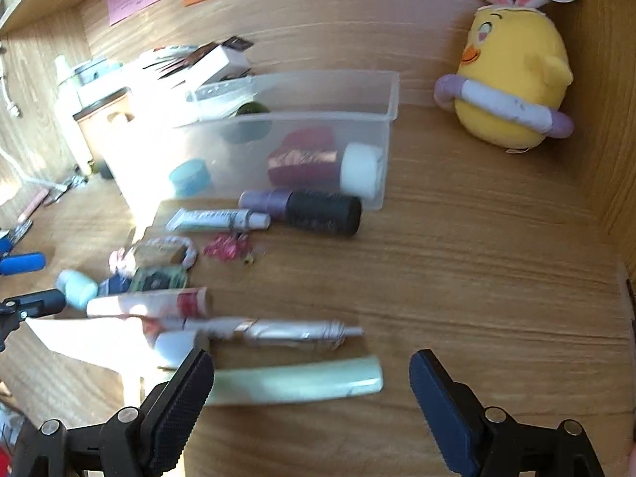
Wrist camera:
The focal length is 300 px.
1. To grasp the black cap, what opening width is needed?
About 2.5cm.
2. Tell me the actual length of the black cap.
About 4.8cm.
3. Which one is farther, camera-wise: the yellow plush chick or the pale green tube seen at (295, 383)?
The yellow plush chick.
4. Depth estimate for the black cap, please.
About 18.5cm.
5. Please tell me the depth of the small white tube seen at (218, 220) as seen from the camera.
About 20.5cm.
